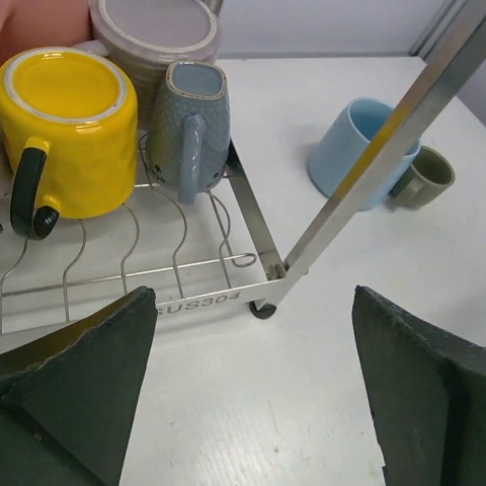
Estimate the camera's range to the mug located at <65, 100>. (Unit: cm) ~23.9cm.
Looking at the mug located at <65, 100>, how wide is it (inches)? ~3.1in.
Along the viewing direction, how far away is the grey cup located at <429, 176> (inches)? ~19.3in.
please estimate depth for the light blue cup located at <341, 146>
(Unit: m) ~0.418m.
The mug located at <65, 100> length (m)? ~0.112m.
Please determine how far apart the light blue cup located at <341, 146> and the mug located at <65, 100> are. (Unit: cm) ~27.4cm.
